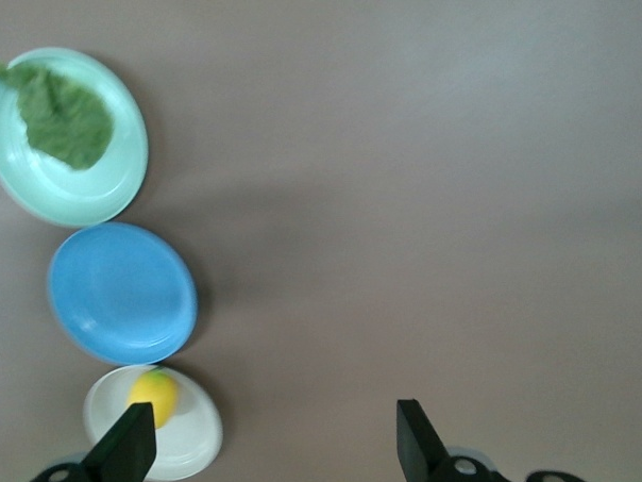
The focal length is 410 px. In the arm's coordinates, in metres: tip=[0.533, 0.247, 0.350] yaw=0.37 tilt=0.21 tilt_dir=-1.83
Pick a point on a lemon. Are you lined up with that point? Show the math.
Lemon: at (154, 387)
Going straight down, the gripper lands at: (329, 224)
Error right in the picture ≈ -0.224 m
Error up in the picture ≈ -0.210 m
Picture right, in the arm's axes = (cos(yaw), sin(yaw)) = (cos(0.37), sin(0.37)) = (0.932, 0.362)
Picture up, in the arm's axes = (-sin(yaw), cos(yaw)) = (-0.362, 0.932)
Move = error right × picture right + error up × picture up = -0.224 × (0.932, 0.362) + (-0.210) × (-0.362, 0.932) = (-0.133, -0.277) m
Goal = tip + move = (0.533, 0.247) + (-0.133, -0.277) = (0.400, -0.030) m
Length of the move = √((-0.133)² + (-0.277)²) = 0.307 m
Lined up (within 0.02 m)? 0.307 ≥ 0.02, so no
